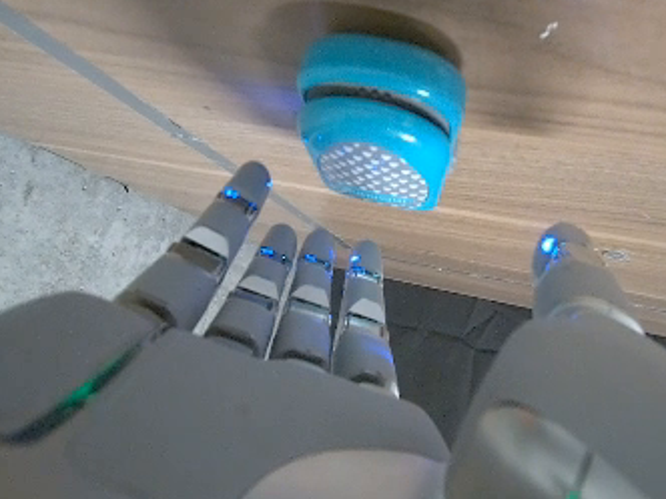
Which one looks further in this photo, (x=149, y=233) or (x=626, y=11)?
(x=149, y=233)

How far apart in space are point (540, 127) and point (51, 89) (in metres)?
0.256

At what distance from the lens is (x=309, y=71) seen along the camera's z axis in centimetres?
12.6

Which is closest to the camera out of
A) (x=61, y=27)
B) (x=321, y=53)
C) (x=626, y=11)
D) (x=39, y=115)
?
(x=626, y=11)

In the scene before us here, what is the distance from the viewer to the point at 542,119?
14.9 centimetres

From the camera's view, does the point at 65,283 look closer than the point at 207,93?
No

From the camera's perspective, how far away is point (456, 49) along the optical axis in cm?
12.7

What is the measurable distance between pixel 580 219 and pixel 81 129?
0.334 m

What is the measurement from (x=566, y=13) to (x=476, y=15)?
0.072 feet

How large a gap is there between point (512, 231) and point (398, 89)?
0.686 feet

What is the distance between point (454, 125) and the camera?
0.127 metres

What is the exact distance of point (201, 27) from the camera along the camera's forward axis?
15.7 centimetres

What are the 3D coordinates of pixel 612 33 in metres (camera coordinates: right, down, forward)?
(0.069, -0.050, 0.103)

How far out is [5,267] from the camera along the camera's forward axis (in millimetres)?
433

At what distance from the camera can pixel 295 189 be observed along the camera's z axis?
0.336 meters

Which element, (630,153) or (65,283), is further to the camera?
(65,283)

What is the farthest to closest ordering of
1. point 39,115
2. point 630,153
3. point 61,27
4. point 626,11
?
point 39,115
point 61,27
point 630,153
point 626,11

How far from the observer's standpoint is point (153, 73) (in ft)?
0.672

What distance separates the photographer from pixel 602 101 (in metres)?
0.129

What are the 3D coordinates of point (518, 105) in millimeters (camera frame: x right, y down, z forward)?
(64, -45, 145)

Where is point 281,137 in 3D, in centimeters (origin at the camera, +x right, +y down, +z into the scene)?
(-2.5, -5.5, 23.9)

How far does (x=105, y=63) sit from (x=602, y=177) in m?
0.222
